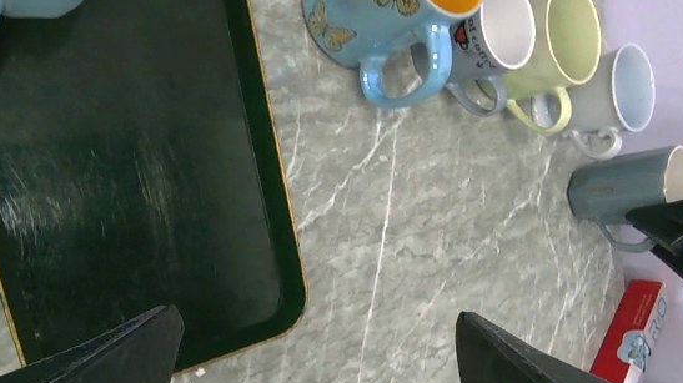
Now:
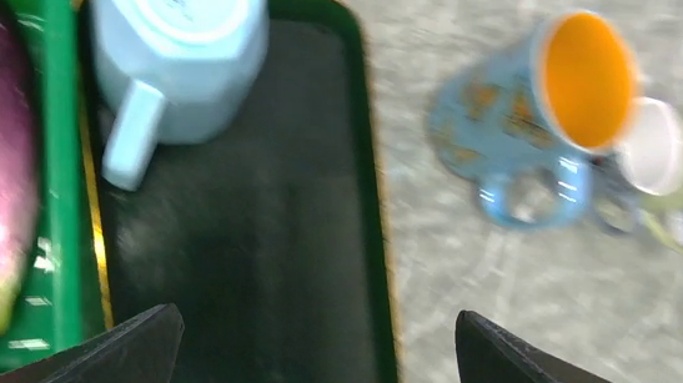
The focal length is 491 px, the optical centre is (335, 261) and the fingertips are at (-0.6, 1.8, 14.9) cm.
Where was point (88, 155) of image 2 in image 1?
out of view
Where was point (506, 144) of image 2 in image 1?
[377, 17]
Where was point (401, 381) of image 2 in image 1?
[303, 268]
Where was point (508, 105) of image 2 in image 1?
out of view
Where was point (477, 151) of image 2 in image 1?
[350, 29]
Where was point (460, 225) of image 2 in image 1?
[343, 112]
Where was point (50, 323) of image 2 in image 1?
out of view
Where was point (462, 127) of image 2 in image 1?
[334, 5]
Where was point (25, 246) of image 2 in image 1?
out of view
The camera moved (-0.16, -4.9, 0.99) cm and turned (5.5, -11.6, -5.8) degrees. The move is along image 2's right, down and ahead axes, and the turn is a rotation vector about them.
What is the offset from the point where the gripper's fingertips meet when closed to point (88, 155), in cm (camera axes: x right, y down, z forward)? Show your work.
Same point in image 1: out of view, so can't triangulate
Depth ≈ 27.3 cm
Right of the camera ≈ -13.9 cm
Down from the camera ≈ -6.0 cm
Offset = (right, down, depth) - fingertips = (-13.9, -6.0, 27.3) - (-0.6, 1.8, 14.9) = (-13.3, -7.8, 12.4) cm
Between the fingers? no
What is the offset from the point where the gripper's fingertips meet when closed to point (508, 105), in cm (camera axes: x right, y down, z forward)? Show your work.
Same point in image 1: out of view, so can't triangulate
Depth ≈ 29.3 cm
Right of the camera = (x - centre x) × depth / focal length = (508 - 335) × 29.3 / 491 = 10.3 cm
Down from the camera = (y - centre y) × depth / focal length = (105 - 261) × 29.3 / 491 = -9.3 cm
Offset = (right, down, depth) - fingertips = (10.3, -9.3, 29.3) - (-0.6, 1.8, 14.9) = (10.9, -11.1, 14.4) cm
Between the fingers? no
